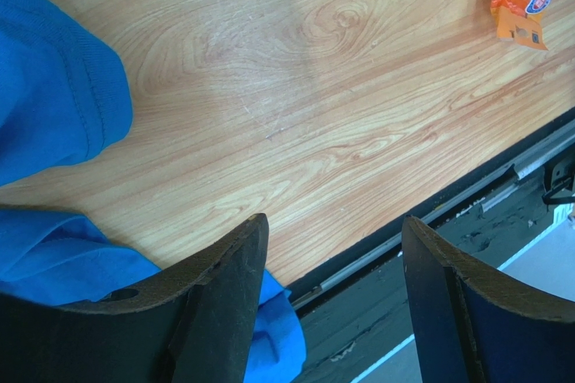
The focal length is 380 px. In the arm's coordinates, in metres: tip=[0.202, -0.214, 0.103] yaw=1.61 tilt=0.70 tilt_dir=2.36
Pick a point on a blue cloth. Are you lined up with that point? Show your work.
Blue cloth: pixel (44, 101)
Where the gripper would land if it went straight down: (250, 150)
Offset right in the picture ~ -0.088 m
Offset up in the picture ~ 0.045 m
Picture right, in the arm's axes = (cos(yaw), sin(yaw)) = (cos(1.61), sin(1.61)) = (-0.039, 0.999)
Picture up, in the arm's axes = (-sin(yaw), cos(yaw)) = (-0.999, -0.039)
Move = offset right * picture right + offset up * picture up = -0.088 * (-0.039, 0.999) + 0.045 * (-0.999, -0.039) = (-0.042, -0.090) m
Goal = tip + move = (0.202, -0.214) + (-0.042, -0.090) = (0.160, -0.304) m
Distance to move = sqrt((-0.042)**2 + (-0.090)**2) = 0.099 m
Lined up (within 0.02 m)? 0.099 >= 0.02, so no
